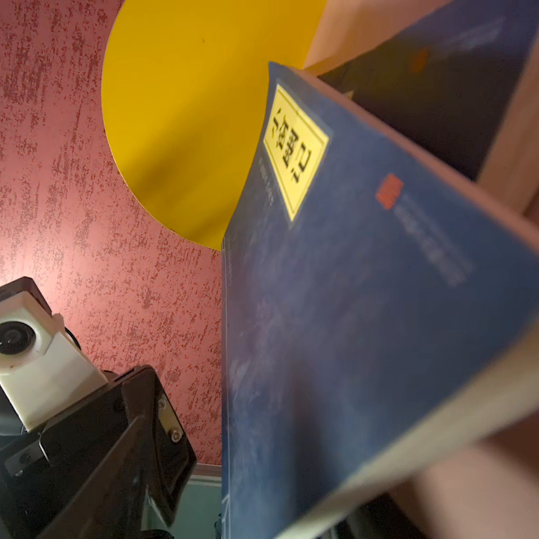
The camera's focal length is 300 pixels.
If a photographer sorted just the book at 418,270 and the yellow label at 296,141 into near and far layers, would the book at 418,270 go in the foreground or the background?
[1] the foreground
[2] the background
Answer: 1
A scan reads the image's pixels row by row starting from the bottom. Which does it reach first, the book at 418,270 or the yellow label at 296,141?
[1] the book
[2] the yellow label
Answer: 1
